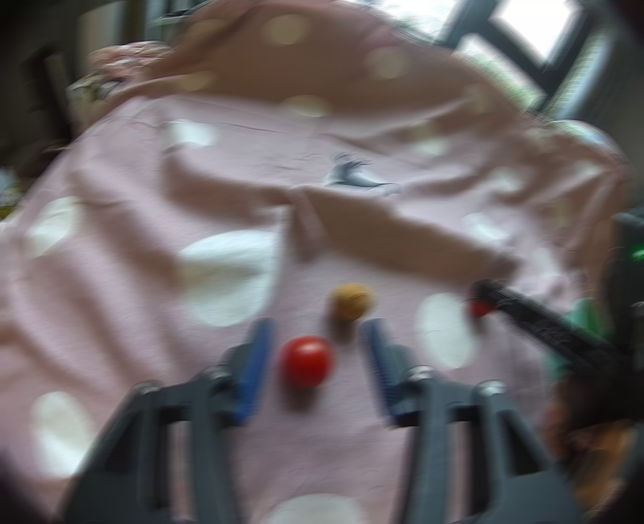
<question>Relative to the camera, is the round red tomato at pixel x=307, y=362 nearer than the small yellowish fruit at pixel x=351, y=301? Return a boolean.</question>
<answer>True</answer>
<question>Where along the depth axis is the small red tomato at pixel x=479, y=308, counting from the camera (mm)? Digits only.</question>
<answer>197</answer>
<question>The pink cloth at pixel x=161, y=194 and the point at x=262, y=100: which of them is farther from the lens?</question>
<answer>point at x=262, y=100</answer>
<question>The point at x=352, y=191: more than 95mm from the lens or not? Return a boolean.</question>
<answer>True</answer>
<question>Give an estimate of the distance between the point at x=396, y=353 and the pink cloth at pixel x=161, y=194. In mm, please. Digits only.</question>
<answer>211</answer>
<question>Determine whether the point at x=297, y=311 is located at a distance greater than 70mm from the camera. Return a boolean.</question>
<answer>True</answer>
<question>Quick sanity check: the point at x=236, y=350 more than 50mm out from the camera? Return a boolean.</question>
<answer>True</answer>
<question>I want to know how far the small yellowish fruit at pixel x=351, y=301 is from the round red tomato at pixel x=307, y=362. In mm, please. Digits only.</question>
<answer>48</answer>
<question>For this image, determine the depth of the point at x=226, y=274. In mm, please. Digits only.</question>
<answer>136</answer>
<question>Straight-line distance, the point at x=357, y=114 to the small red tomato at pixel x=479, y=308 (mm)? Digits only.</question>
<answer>318</answer>
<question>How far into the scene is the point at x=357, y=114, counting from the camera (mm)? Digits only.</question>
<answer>330</answer>
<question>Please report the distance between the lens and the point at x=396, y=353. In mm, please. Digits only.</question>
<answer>88</answer>
